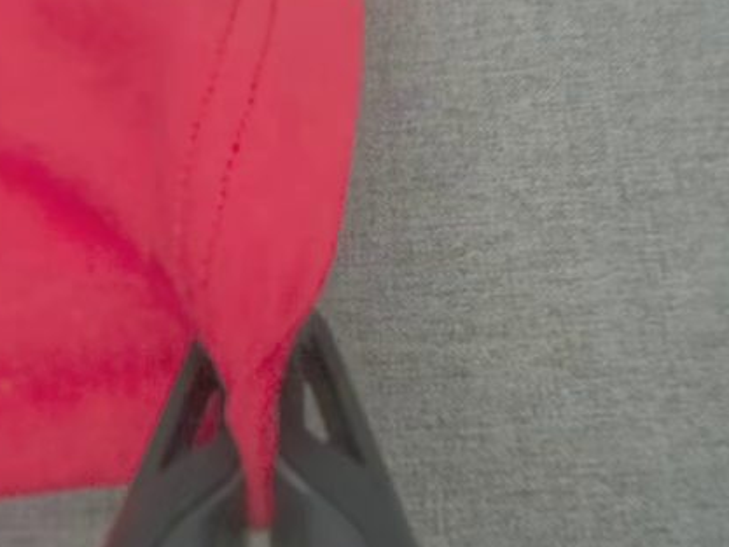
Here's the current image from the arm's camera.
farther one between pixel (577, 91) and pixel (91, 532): pixel (577, 91)
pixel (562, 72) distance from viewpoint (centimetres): 15.7
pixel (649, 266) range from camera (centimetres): 14.6
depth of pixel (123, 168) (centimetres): 14.3
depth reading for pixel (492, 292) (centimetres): 14.4
